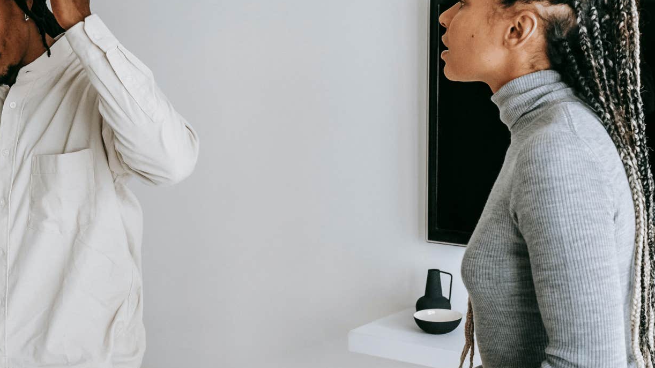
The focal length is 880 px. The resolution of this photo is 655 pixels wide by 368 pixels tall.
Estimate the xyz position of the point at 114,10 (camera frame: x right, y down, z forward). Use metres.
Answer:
(-0.70, -0.57, 2.89)

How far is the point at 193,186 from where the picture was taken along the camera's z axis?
2.74 metres

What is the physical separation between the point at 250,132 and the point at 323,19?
40 cm

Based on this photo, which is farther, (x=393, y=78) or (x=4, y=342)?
(x=393, y=78)

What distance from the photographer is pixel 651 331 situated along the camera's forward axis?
3.52 ft

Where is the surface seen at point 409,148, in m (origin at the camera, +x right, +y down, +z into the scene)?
(0.21, -0.09, 2.32)

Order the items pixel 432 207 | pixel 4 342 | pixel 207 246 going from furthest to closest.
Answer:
pixel 207 246 → pixel 432 207 → pixel 4 342

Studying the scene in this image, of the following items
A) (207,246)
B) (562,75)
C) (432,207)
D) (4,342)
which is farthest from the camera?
(207,246)

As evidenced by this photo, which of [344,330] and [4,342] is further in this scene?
[344,330]

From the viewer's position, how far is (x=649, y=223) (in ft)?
3.52

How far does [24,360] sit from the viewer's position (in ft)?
4.70

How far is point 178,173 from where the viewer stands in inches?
53.9

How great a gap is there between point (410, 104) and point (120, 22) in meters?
1.11

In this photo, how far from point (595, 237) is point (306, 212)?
165cm

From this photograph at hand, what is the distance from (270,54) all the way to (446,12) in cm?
143

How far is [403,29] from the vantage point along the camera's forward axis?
2298 mm

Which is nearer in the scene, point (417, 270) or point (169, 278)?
point (417, 270)

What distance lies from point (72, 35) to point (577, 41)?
69cm

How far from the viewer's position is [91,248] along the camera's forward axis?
4.73 feet

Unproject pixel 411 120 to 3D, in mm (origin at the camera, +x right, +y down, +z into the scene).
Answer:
(216, -165, 2307)

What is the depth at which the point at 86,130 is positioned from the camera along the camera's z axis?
1.48m

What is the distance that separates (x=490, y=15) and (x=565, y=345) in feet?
1.30

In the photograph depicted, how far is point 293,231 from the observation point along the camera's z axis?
2.55 m
